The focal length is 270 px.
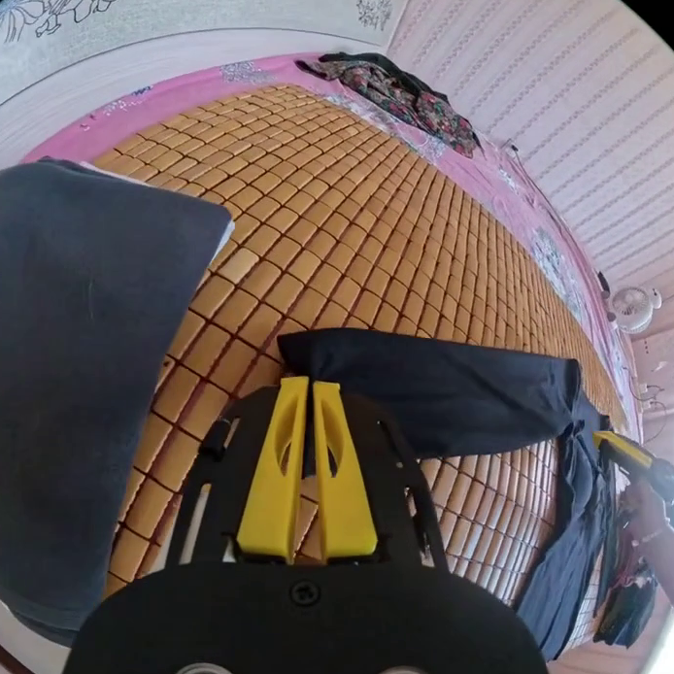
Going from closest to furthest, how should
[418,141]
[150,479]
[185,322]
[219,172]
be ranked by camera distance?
[150,479] < [185,322] < [219,172] < [418,141]

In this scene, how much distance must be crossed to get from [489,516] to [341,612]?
36.6 cm

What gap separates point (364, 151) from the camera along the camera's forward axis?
0.491 meters

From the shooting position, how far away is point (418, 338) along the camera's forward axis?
1.056 ft

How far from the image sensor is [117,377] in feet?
0.489

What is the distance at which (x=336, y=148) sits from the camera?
1.487 ft

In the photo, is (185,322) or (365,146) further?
(365,146)

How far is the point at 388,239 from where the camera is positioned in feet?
1.289

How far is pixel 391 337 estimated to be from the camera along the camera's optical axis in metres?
0.301

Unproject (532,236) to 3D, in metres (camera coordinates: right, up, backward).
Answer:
(0.675, 0.368, -0.790)

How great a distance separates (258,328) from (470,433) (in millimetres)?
279

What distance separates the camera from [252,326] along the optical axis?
250mm

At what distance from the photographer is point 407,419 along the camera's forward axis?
276mm

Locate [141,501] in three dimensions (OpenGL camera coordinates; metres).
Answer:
(-0.153, -0.124, -0.152)

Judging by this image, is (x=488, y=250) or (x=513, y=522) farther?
(x=488, y=250)

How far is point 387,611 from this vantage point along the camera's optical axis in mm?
35

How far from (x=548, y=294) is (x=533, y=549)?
63.4cm

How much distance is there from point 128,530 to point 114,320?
0.539 ft

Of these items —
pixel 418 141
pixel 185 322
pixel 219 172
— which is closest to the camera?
pixel 185 322

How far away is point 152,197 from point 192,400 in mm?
179

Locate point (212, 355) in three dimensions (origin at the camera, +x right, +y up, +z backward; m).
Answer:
(-0.109, -0.015, -0.224)

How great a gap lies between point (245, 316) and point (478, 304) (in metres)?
0.370

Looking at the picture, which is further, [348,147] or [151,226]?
[348,147]
